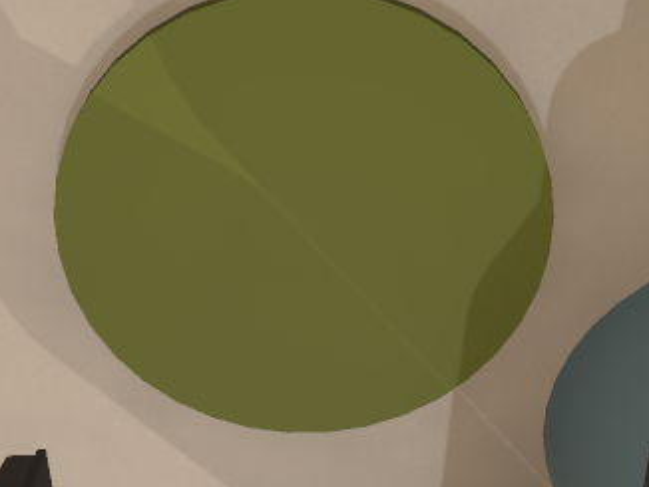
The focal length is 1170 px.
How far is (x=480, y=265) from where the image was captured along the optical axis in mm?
240

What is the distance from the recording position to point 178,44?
8.56 inches

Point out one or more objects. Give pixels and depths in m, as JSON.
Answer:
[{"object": "coaster", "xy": [303, 207], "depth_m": 0.234}]

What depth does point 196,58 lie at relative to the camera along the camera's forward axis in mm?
219

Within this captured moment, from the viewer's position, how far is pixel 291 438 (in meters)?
0.266

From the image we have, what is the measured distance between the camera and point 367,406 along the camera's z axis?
0.257 metres

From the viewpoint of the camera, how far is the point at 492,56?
223 mm

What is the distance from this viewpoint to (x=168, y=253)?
23.8cm

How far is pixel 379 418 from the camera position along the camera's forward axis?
0.848 ft
